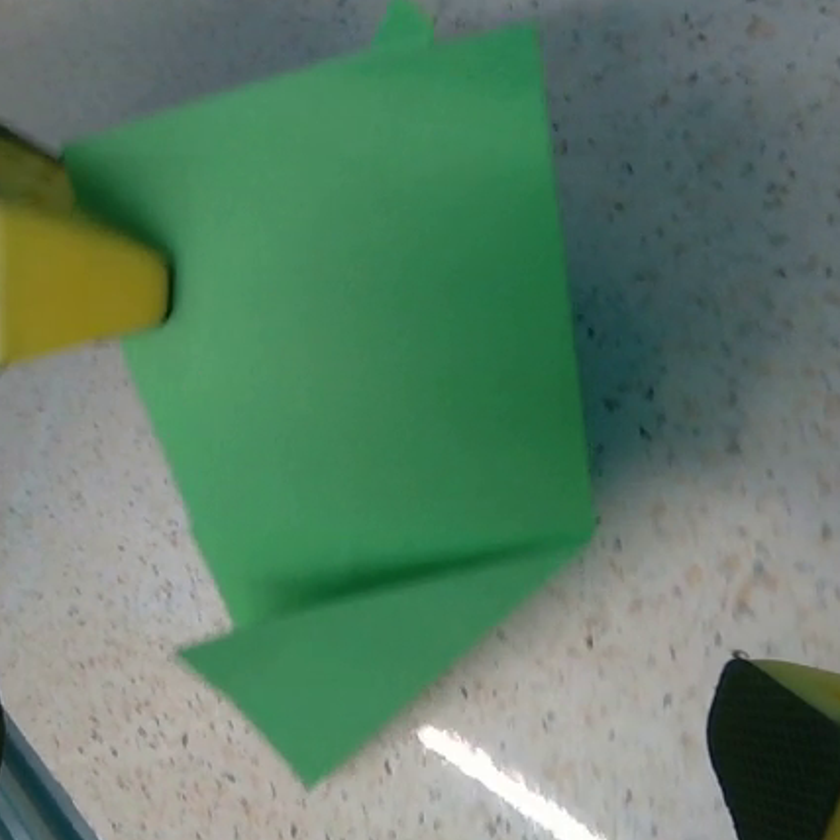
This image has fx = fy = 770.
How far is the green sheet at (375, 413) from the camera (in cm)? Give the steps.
Physical size: about 14.1 cm
Edges: (295, 73), (438, 676)
Size in pixels = sqrt((438 - 295)^2 + (676 - 73)^2) = 620 px
Distance from the camera = focal length * physical size / size in pixels = 770 * 14.1 / 620 = 17.5 cm
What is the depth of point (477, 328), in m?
0.15
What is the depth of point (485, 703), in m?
0.21
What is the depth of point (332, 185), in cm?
15.0
